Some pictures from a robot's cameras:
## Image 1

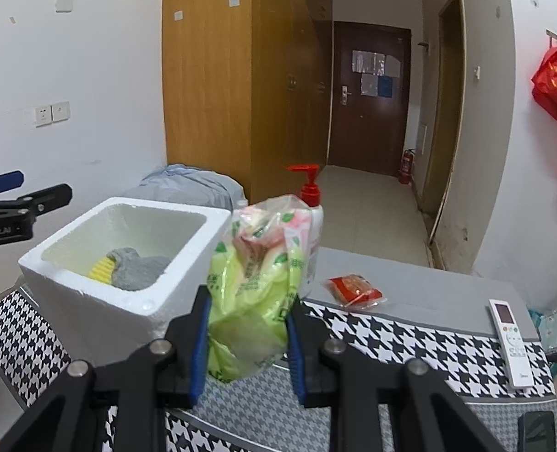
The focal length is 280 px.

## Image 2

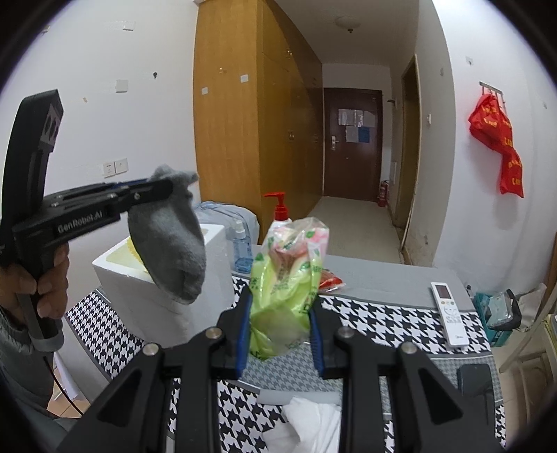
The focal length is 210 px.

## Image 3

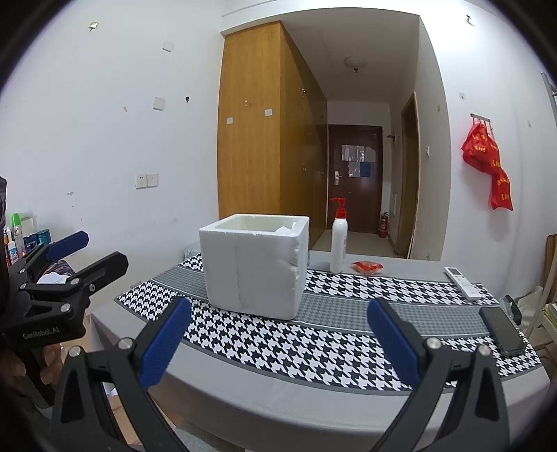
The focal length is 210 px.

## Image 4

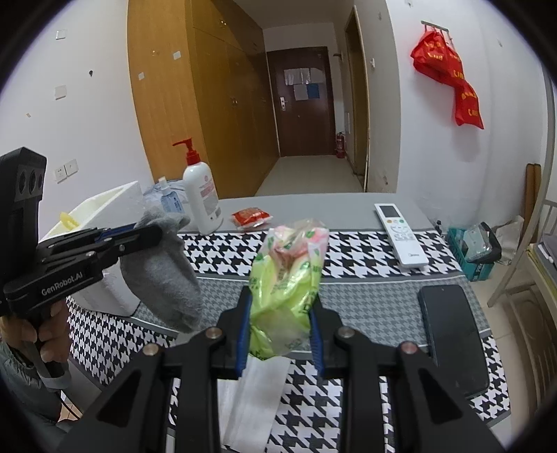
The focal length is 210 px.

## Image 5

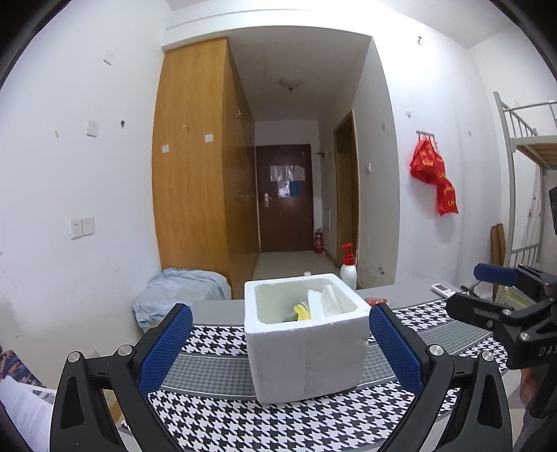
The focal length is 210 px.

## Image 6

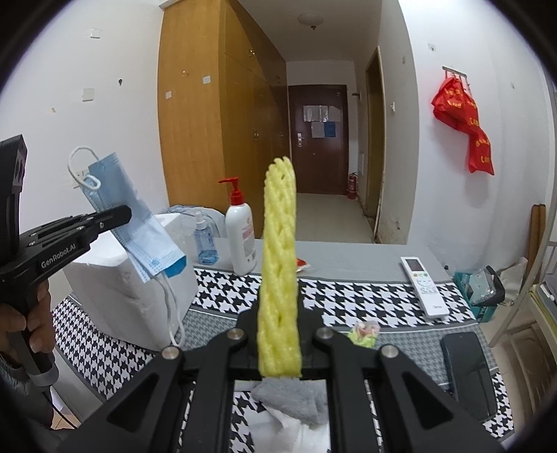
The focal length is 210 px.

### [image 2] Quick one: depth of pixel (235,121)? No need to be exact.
approximately 1351 mm

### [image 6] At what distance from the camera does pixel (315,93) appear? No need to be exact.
approximately 3065 mm

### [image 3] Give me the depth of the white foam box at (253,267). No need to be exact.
approximately 350 mm

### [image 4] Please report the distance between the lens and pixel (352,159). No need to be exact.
approximately 2687 mm

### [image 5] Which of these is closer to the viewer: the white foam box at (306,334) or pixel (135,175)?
the white foam box at (306,334)

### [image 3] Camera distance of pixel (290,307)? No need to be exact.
approximately 358 mm

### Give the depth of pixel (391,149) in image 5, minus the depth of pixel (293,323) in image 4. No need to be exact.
1286 mm

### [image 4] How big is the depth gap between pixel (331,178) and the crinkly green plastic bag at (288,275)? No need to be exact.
approximately 2506 mm

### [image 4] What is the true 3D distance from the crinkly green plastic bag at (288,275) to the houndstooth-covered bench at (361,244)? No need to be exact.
approximately 274 mm

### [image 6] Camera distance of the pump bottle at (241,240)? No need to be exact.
approximately 410 mm

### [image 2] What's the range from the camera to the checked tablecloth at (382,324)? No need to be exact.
approximately 336 mm

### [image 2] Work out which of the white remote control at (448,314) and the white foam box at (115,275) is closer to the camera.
the white foam box

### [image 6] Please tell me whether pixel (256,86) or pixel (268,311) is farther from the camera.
pixel (256,86)

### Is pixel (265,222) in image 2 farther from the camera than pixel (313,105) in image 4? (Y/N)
N

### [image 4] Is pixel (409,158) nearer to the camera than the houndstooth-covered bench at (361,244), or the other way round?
the houndstooth-covered bench at (361,244)

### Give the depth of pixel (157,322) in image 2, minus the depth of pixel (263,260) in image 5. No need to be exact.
-3376 mm

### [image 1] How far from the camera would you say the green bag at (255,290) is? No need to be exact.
approximately 102 mm

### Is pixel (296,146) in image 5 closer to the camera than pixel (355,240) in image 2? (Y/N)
N

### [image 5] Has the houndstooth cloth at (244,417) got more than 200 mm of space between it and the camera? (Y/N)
Y

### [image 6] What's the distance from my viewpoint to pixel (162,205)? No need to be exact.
approximately 1571 mm

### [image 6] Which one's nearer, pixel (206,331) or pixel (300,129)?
pixel (206,331)

